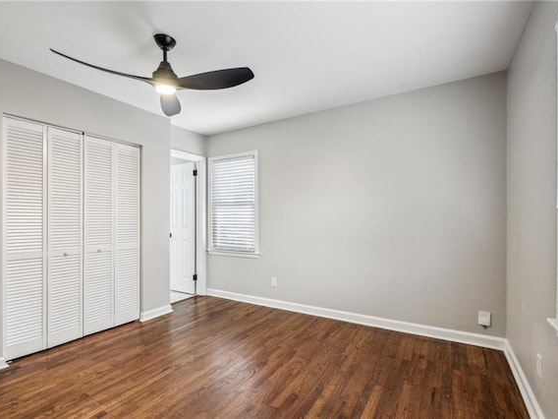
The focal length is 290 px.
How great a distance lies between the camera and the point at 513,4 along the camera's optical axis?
1873 millimetres

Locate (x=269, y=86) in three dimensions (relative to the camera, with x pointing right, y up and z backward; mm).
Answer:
(-99, 1252, -2946)

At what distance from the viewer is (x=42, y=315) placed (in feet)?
8.62

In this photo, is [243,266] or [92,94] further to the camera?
[243,266]

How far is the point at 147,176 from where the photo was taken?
11.7 ft

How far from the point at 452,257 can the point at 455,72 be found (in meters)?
1.75

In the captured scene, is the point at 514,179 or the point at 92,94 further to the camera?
the point at 92,94

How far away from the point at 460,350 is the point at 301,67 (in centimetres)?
295

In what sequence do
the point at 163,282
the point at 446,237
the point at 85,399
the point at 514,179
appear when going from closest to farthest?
the point at 85,399 < the point at 514,179 < the point at 446,237 < the point at 163,282

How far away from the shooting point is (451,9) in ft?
6.24

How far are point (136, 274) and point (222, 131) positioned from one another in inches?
94.4

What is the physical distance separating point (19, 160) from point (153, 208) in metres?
1.41

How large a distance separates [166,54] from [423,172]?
2649 millimetres

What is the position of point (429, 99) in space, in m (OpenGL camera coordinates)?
(1.55, 1.13, -3.04)

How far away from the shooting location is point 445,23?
2040 millimetres

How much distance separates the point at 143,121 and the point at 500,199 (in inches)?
154

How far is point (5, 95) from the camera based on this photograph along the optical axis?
2.39m

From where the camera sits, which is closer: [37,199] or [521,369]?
[521,369]

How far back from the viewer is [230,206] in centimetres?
446

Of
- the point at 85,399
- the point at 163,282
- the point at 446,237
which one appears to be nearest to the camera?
the point at 85,399

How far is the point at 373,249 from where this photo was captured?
3.31m

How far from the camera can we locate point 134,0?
1.74 metres

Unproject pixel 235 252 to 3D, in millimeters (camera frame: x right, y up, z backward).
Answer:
(-670, -650, -4387)
